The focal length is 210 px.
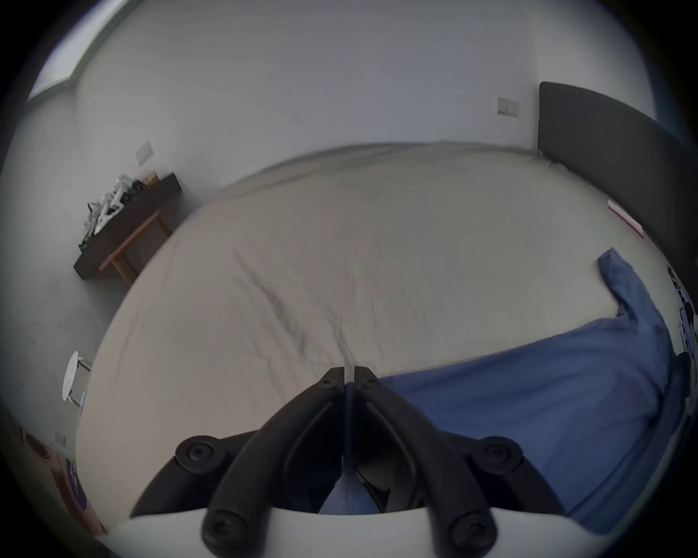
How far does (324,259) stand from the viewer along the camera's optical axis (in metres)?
0.327

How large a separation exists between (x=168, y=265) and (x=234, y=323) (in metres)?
0.427

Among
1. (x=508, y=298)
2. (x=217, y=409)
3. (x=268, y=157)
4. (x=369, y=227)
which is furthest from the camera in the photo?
(x=268, y=157)

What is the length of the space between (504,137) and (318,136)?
3.537 ft

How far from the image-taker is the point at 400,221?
366 millimetres

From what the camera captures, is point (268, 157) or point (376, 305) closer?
point (376, 305)

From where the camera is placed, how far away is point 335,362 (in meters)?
0.206

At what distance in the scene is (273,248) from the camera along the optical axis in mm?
380

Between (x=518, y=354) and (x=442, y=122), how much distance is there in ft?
3.719

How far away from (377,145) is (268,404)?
1.065 m

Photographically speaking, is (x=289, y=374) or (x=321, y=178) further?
(x=321, y=178)

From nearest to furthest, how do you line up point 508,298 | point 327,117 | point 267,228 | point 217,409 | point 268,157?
1. point 217,409
2. point 508,298
3. point 267,228
4. point 327,117
5. point 268,157

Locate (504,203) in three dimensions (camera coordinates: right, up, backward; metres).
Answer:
(0.356, 0.176, -0.366)

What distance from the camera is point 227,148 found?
2.753 feet

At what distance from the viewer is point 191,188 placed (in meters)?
0.957

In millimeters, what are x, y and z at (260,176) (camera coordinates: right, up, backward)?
(-428, 497, -858)

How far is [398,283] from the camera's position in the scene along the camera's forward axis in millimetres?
265

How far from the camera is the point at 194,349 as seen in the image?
0.794 feet

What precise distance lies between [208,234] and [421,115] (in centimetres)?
107.7

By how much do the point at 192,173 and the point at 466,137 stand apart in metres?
1.583

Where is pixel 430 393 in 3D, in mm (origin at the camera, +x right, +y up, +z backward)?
(76, -106, -163)

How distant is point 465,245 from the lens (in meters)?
0.292

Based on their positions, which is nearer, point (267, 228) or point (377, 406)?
point (377, 406)
